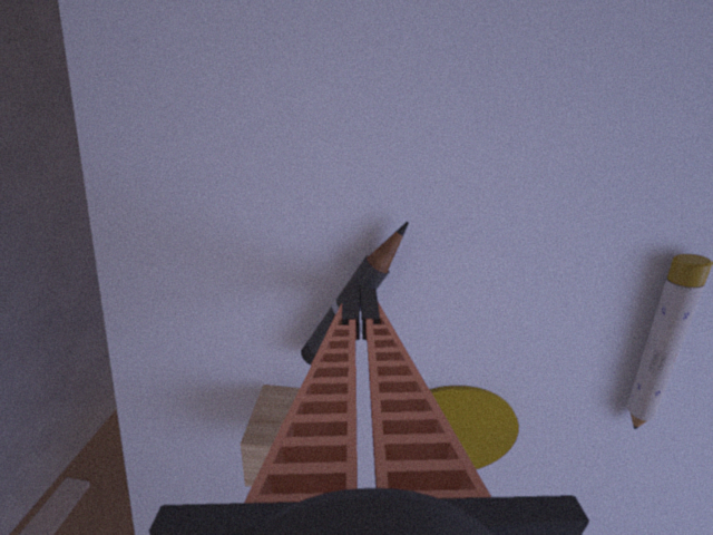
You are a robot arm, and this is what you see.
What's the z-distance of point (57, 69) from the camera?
48.3 centimeters
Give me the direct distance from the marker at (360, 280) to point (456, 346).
8.8 centimeters
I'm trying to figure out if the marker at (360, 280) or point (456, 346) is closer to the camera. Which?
the marker at (360, 280)
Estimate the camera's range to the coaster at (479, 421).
23.2 centimeters
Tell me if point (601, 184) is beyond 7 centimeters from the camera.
yes
